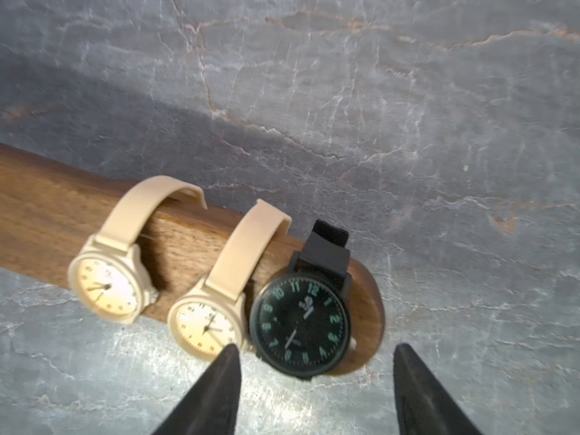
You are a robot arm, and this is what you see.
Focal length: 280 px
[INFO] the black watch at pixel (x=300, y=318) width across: 3.4 cm
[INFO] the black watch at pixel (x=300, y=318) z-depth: 10.2 cm
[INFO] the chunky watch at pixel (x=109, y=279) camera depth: 11.0 cm
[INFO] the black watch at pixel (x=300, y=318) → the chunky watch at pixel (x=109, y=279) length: 7.8 cm
